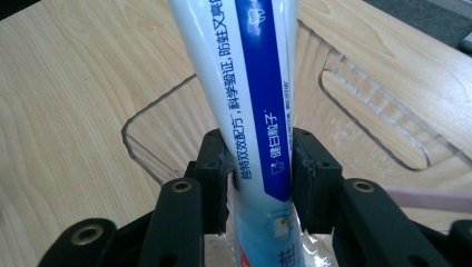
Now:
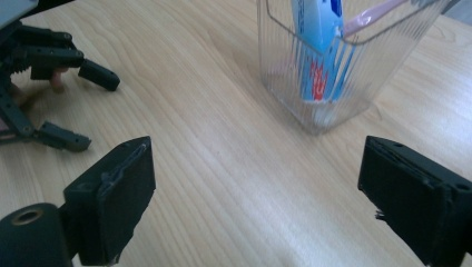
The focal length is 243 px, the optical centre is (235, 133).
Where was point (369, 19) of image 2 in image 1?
hidden
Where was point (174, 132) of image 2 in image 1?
out of view
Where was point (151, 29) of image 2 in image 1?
[58, 92]
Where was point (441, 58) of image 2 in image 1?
[463, 144]
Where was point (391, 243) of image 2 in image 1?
out of view
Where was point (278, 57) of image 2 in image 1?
hidden
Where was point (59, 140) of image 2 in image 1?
moved
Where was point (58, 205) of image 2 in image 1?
out of view
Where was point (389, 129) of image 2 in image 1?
out of view
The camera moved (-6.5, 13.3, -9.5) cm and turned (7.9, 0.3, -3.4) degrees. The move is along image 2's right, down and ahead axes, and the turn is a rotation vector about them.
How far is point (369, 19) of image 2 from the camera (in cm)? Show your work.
Match in image 1: hidden, so can't triangulate
Depth ≈ 19.5 cm
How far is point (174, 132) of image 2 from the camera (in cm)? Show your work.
Match in image 1: out of view, so can't triangulate
Depth ≈ 24.3 cm
